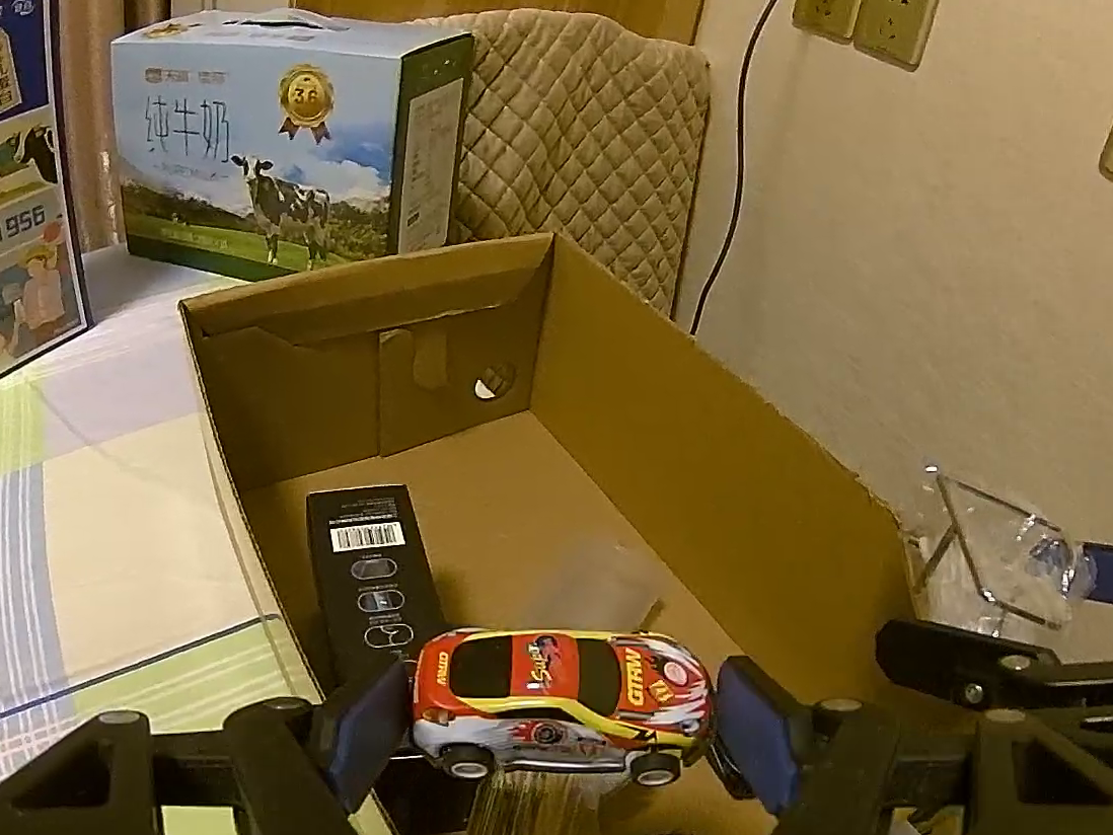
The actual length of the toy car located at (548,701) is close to 56 mm.
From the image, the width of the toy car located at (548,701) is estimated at 28 mm.
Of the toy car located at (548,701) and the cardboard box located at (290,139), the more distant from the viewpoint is the cardboard box.
